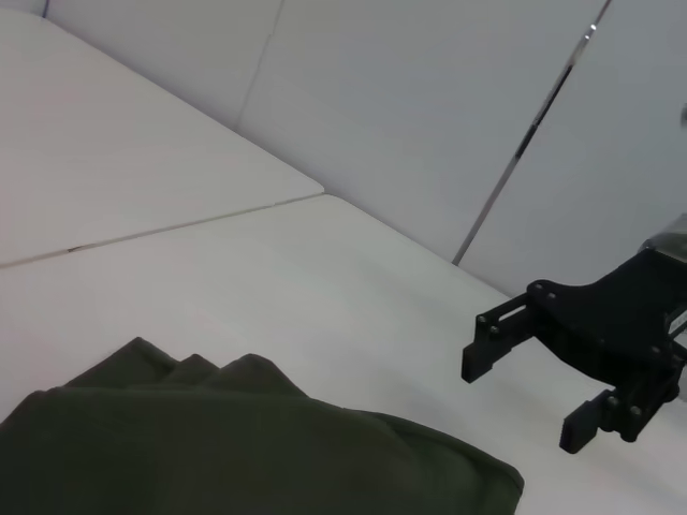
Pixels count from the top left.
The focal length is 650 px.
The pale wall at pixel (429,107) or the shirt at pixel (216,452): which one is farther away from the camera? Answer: pale wall
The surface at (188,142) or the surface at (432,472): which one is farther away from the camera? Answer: surface at (188,142)
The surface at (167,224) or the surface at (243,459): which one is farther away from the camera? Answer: surface at (167,224)
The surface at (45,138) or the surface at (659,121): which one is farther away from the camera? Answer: surface at (659,121)
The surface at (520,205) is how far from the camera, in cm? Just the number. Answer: 82.4
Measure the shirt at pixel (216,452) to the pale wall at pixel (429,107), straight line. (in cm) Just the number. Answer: 60.1
